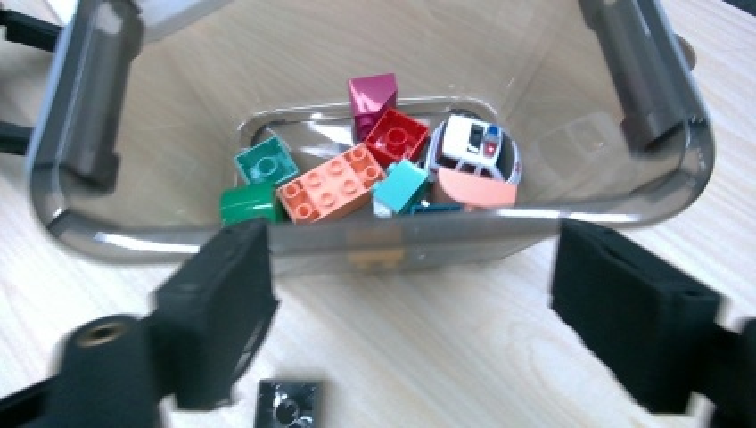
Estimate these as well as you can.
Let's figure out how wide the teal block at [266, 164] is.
34 mm wide.
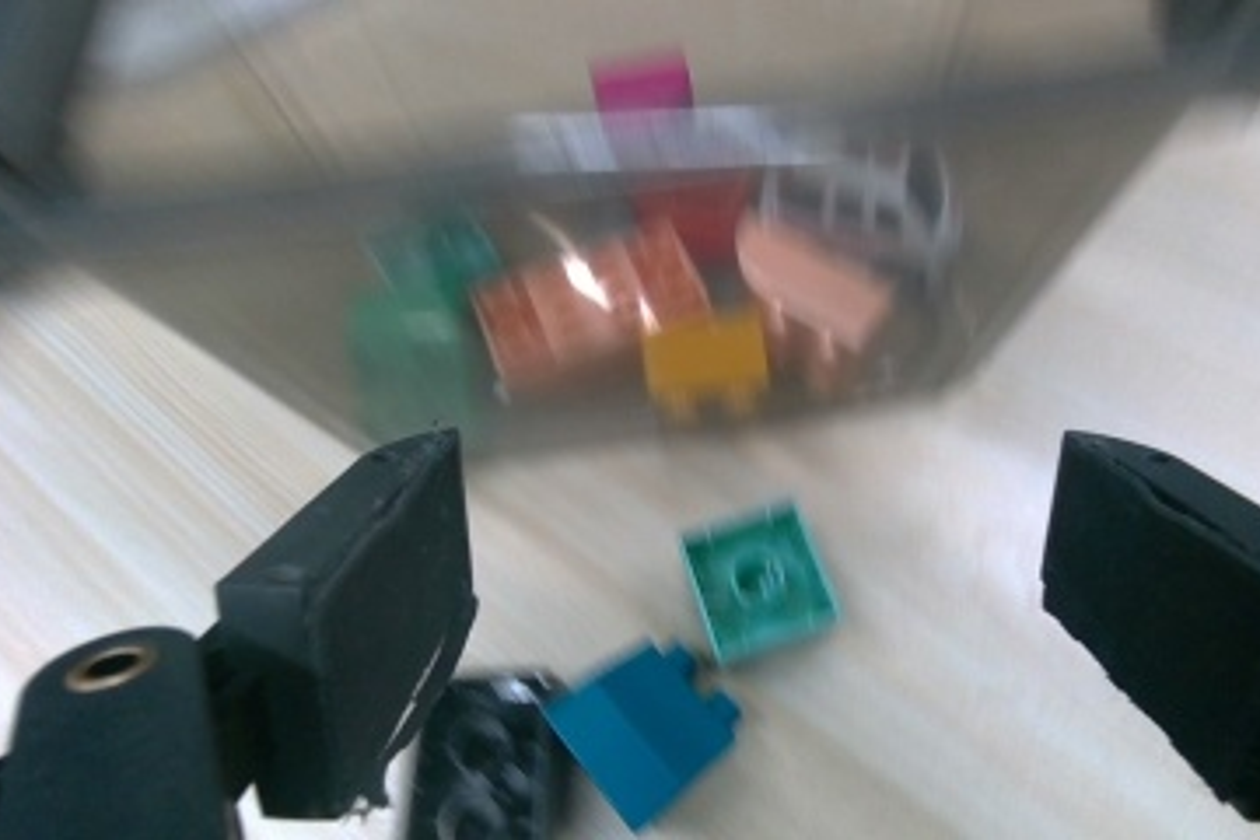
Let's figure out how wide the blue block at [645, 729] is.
32 mm wide.
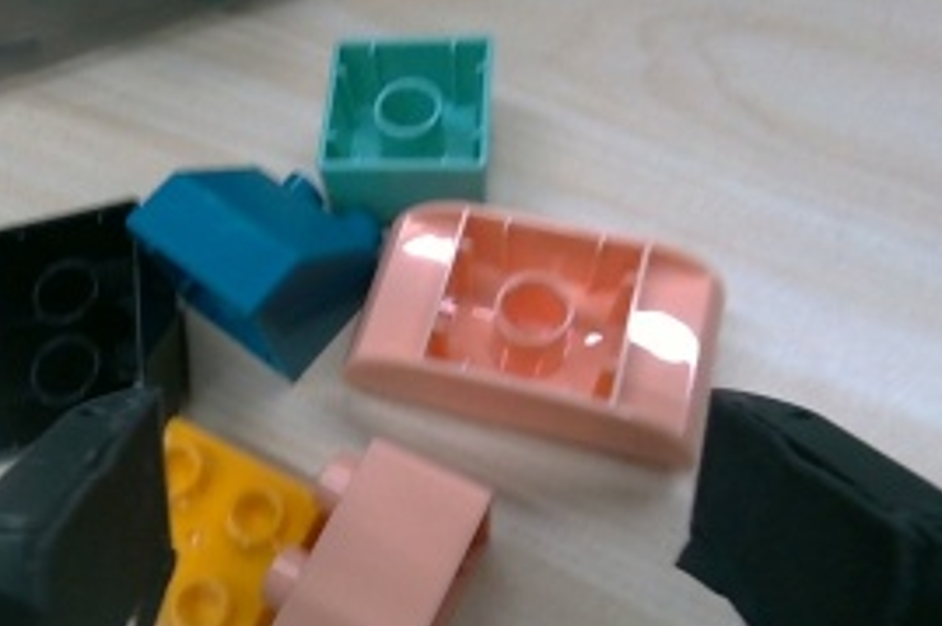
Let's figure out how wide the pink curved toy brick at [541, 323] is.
35 mm wide.
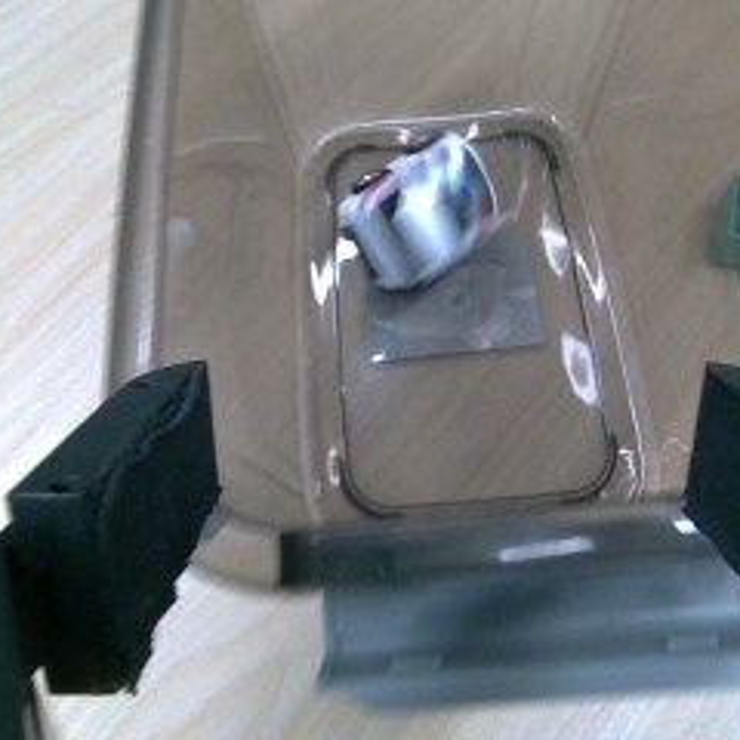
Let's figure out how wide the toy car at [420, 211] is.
56 mm wide.
